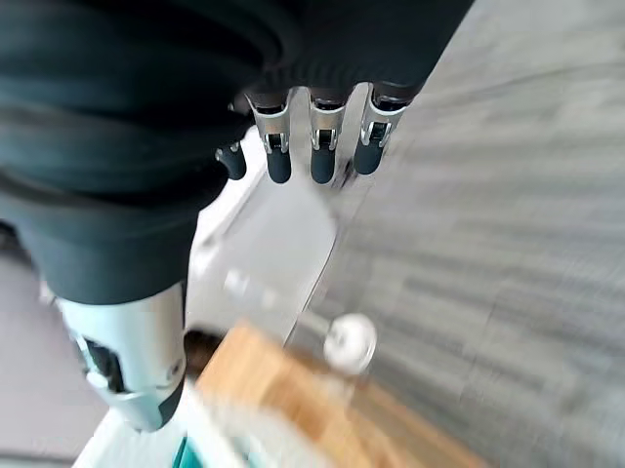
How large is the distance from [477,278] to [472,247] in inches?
3.23

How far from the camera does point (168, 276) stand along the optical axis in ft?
0.217

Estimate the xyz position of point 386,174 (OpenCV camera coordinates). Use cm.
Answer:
(30.4, -25.5, 106.2)

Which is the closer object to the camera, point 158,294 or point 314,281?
point 158,294

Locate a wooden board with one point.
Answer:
(294, 390)

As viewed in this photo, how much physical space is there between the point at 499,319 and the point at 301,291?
48.8 centimetres

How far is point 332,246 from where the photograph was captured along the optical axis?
3.288 feet

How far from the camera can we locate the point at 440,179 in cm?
89.4

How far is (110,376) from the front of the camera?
70 mm

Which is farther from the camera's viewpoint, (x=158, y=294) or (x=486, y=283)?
(x=486, y=283)

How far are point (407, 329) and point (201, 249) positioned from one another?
1.713 feet

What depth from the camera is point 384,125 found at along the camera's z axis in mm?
136

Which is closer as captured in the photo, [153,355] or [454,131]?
[153,355]

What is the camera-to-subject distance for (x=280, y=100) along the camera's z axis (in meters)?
0.125

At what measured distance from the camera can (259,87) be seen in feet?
0.227

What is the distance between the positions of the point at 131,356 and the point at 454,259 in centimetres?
80.2

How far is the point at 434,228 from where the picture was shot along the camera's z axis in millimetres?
833

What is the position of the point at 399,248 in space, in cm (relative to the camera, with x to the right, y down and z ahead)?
(29.0, -0.1, 87.7)
